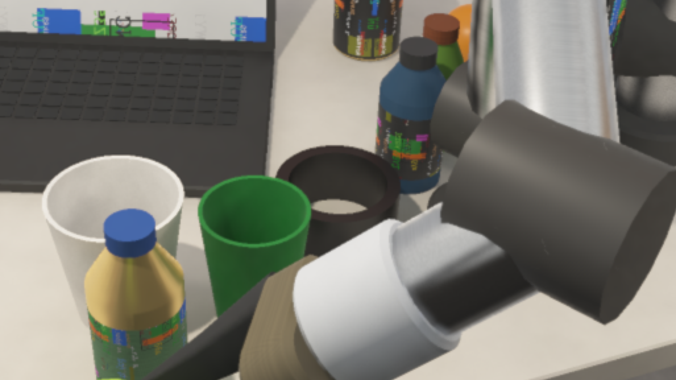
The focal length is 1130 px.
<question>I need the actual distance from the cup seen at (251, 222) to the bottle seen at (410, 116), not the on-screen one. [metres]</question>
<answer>0.170 m</answer>
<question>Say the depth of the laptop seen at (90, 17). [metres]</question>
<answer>1.067 m</answer>
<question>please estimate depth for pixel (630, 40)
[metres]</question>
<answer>0.916 m</answer>
